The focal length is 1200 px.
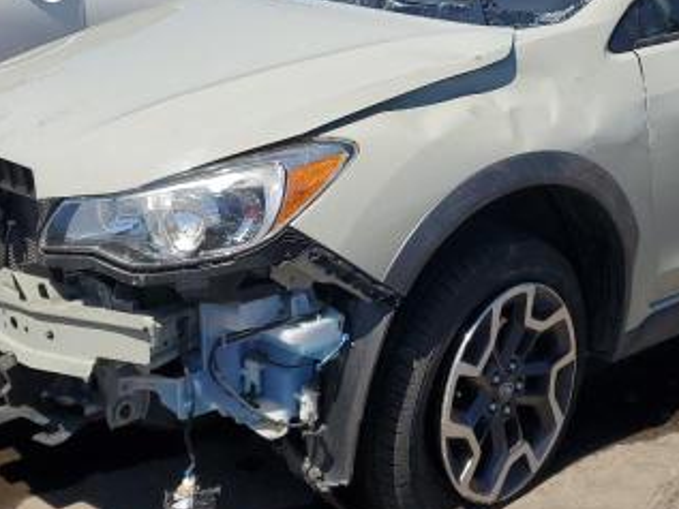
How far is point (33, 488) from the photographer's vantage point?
11.7 feet

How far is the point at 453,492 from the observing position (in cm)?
323

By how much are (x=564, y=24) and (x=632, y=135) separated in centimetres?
37

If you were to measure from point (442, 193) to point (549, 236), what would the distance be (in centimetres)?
59

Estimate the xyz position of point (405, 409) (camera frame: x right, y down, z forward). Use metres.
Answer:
(0.16, 0.38, 2.97)

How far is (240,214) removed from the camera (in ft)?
9.02

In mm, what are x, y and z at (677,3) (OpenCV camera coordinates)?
(1022, -759, 3521)

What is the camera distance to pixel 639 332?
3.56 m

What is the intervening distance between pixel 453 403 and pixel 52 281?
1048 millimetres

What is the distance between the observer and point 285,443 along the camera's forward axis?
9.65ft

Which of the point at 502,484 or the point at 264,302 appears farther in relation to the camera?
the point at 502,484

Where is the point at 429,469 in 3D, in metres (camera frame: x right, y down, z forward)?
(0.23, 0.55, 3.14)

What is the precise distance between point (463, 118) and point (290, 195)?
540 millimetres

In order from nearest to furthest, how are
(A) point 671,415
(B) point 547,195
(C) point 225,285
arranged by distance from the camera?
(C) point 225,285 < (B) point 547,195 < (A) point 671,415

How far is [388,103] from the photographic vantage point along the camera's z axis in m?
2.94

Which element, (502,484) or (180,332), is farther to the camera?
(502,484)

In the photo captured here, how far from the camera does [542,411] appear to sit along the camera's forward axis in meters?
3.41

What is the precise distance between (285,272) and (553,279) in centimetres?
86

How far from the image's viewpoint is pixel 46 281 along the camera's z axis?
2948 mm

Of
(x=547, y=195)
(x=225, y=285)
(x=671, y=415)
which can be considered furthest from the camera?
(x=671, y=415)

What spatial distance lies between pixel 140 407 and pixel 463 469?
882 mm

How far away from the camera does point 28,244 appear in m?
3.07

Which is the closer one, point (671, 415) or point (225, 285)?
point (225, 285)
